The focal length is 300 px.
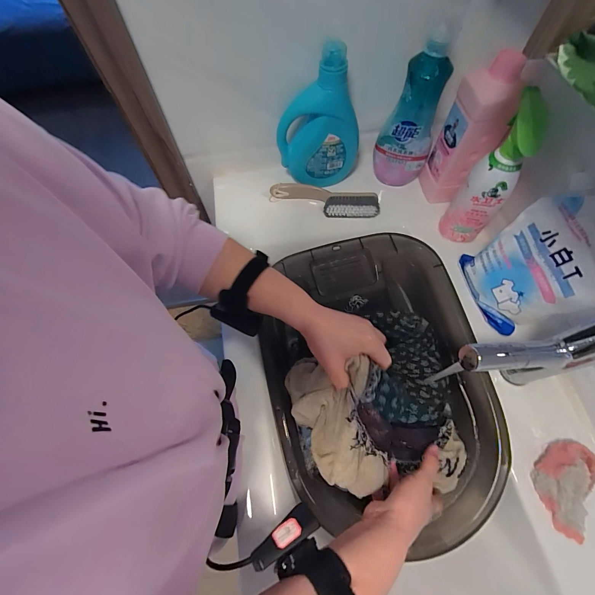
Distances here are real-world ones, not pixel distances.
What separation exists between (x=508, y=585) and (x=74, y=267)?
58.4 cm

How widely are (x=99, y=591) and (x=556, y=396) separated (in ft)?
1.85

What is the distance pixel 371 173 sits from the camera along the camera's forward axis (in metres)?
0.67

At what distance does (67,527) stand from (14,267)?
13.5cm

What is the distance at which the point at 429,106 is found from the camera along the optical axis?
50.1 cm

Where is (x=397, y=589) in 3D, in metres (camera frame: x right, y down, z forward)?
(0.125, 0.367, 0.381)

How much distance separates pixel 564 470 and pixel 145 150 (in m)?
0.82

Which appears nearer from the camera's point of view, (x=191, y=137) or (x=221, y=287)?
(x=221, y=287)

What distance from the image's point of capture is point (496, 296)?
0.47 metres

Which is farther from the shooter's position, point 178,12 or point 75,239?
point 178,12

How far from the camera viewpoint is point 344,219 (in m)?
0.61

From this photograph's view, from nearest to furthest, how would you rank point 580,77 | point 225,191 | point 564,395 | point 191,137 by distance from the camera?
point 580,77 → point 564,395 → point 191,137 → point 225,191

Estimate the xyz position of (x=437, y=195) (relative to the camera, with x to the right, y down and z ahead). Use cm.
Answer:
(28.0, -20.4, 60.5)

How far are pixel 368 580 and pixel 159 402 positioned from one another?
0.25m

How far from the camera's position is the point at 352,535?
0.31m

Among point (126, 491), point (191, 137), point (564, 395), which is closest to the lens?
point (126, 491)

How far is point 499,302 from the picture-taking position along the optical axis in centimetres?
47.1

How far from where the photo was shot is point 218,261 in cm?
35.7

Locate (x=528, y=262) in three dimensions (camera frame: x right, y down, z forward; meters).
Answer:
(0.339, -0.052, 0.444)

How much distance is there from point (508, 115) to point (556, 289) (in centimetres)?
26.5

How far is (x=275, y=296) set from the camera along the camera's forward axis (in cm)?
36.5

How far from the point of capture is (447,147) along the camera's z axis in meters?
0.54
